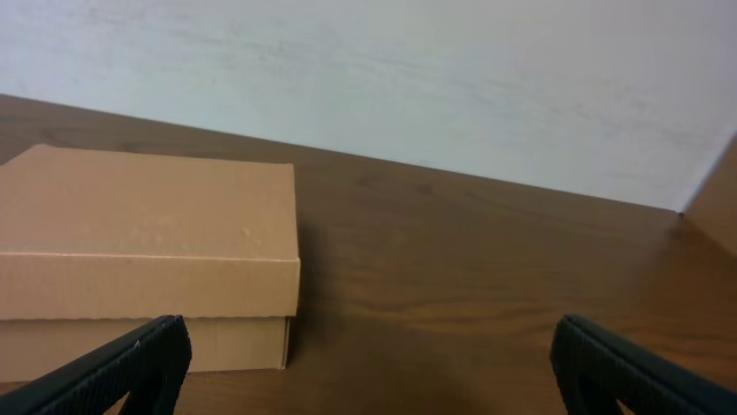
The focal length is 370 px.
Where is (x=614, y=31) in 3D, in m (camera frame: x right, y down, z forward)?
(0.347, -0.243, 0.515)

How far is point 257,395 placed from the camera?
249mm

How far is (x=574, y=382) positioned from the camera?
0.09 metres

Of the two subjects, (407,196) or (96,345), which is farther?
(407,196)

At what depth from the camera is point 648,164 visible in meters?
0.61

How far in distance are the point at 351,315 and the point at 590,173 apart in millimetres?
510

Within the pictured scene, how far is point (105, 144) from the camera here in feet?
1.67

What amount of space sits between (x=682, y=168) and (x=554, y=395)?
53.7cm

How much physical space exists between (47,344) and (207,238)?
117 mm

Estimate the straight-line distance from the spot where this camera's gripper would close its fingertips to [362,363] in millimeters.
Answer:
207

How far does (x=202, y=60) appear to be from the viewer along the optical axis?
22.08 inches

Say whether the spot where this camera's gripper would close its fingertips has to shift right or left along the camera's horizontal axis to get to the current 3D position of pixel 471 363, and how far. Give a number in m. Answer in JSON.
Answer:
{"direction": "right", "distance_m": 0.086}

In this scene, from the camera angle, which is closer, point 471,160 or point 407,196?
point 407,196

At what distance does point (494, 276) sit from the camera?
40.4 centimetres

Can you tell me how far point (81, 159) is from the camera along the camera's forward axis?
272 mm

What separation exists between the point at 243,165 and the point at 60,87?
0.51m

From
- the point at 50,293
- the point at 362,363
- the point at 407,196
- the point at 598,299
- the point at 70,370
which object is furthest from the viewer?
the point at 407,196

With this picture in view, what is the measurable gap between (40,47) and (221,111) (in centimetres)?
27.9

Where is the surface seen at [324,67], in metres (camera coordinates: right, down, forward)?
(-0.061, -0.207, 0.558)

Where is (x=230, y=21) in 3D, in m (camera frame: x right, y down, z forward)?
(-0.193, -0.265, 0.532)

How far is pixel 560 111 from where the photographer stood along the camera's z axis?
572 millimetres

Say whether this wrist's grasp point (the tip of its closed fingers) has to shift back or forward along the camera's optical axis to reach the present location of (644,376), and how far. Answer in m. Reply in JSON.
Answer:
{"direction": "back", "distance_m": 0.028}

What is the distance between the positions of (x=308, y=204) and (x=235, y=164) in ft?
0.54

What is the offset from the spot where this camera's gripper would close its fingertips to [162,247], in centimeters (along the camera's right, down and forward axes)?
(-11.1, -1.2, 10.9)

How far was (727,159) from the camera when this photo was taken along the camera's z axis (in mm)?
586

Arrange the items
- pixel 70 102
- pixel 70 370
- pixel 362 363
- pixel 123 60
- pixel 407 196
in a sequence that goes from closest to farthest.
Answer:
pixel 70 370 → pixel 362 363 → pixel 407 196 → pixel 123 60 → pixel 70 102

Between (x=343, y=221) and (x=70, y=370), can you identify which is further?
(x=343, y=221)
